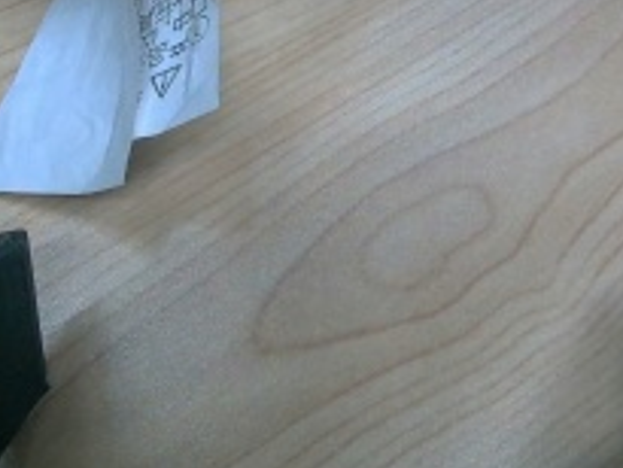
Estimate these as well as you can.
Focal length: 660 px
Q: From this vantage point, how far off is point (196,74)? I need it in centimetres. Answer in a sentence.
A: I'd estimate 9.4 cm.
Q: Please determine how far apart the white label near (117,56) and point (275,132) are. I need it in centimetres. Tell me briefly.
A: Close to 3.0 cm.
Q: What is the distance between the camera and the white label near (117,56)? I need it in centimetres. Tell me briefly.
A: Depth: 11.4 cm.
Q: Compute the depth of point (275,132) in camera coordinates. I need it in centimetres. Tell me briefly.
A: Depth: 11.4 cm.
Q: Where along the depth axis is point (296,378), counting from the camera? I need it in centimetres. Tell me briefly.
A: Around 9.7 cm.
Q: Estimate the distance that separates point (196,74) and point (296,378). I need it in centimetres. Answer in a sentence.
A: The distance is about 4.6 cm.
